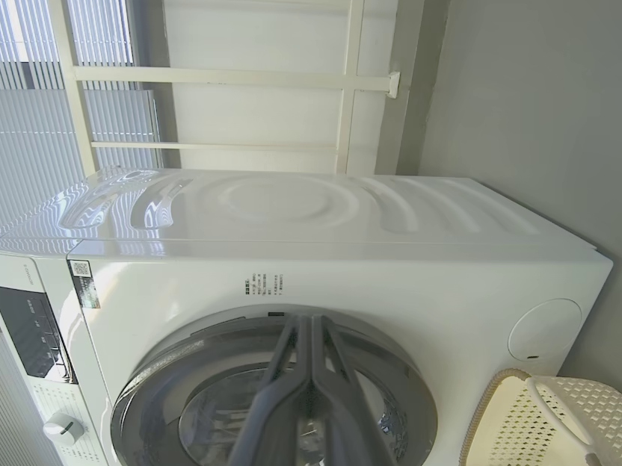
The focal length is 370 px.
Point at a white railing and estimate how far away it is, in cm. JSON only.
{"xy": [345, 81], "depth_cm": 106.0}
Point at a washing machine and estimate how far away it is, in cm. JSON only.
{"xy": [148, 279], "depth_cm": 41.9}
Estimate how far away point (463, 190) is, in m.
0.672
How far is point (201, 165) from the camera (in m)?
1.248
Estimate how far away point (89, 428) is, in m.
0.535
